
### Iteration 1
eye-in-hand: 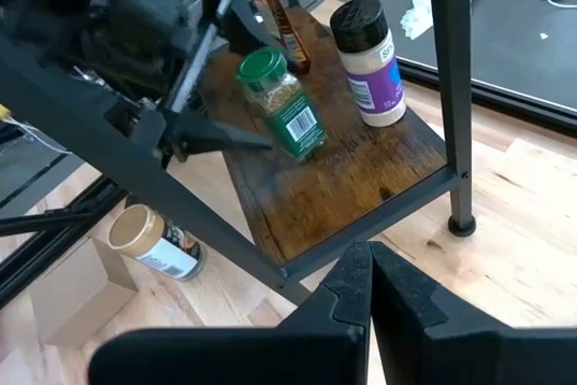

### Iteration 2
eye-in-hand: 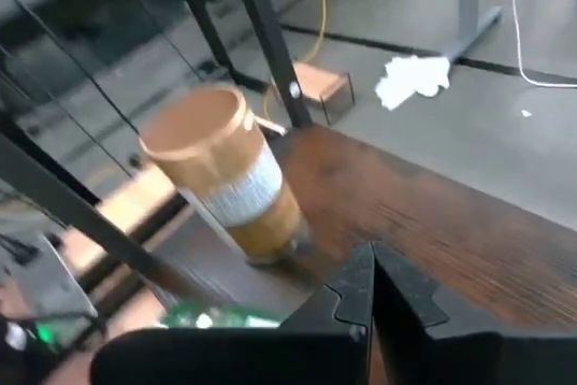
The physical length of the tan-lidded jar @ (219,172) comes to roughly 117 mm.
